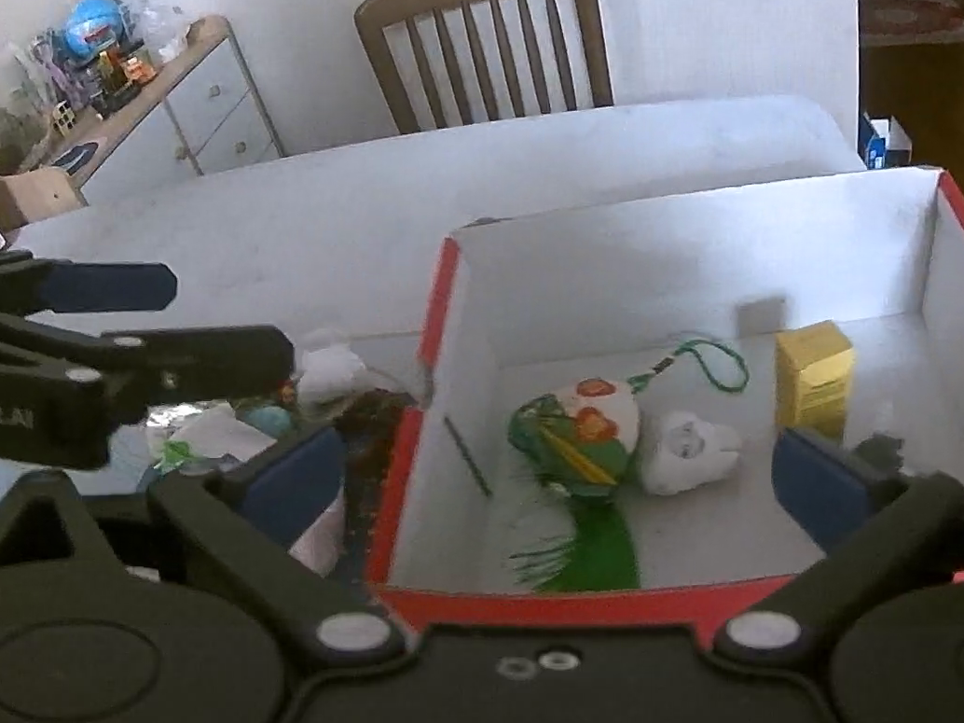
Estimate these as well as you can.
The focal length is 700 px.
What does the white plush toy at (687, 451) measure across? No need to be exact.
0.05 m.

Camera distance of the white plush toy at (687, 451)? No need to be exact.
0.34 m.

